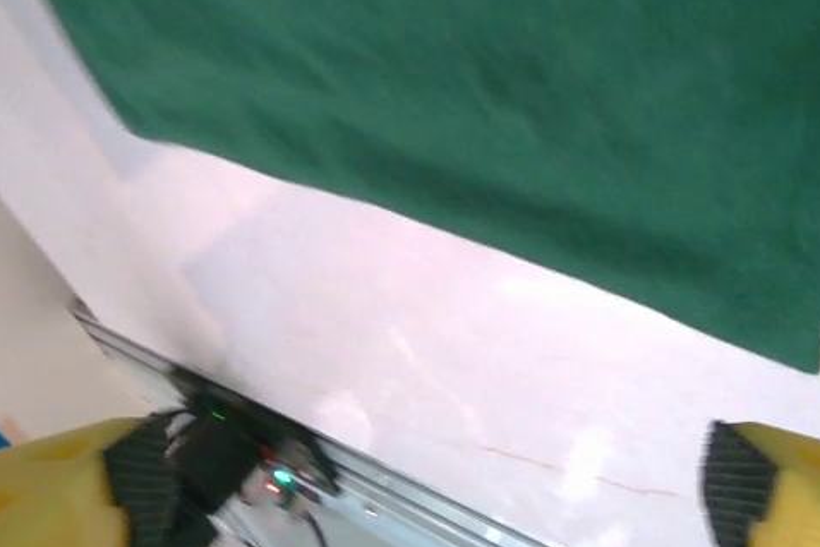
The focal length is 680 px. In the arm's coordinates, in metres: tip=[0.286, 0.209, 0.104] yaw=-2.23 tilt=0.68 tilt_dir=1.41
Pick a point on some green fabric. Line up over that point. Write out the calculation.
Green fabric: at (594, 35)
Where the gripper would land: (663, 153)
Offset right in the image ≈ -0.019 m
Offset up in the image ≈ 0.022 m
Image right, in the arm's axes = (cos(yaw), sin(yaw)) = (cos(-2.23), sin(-2.23)) = (-0.612, -0.790)
Image up, in the arm's axes = (-sin(yaw), cos(yaw)) = (0.790, -0.612)
Move = offset right * image right + offset up * image up = -0.019 * (-0.612, -0.790) + 0.022 * (0.790, -0.612) = (0.029, 0.002) m
New position = tip + move = (0.286, 0.209) + (0.029, 0.002) = (0.315, 0.211) m
Length of the move = sqrt(0.029^2 + 0.002^2) = 0.029 m
Lined up before moving (within 0.02 m)? 0.029 >= 0.02, so no
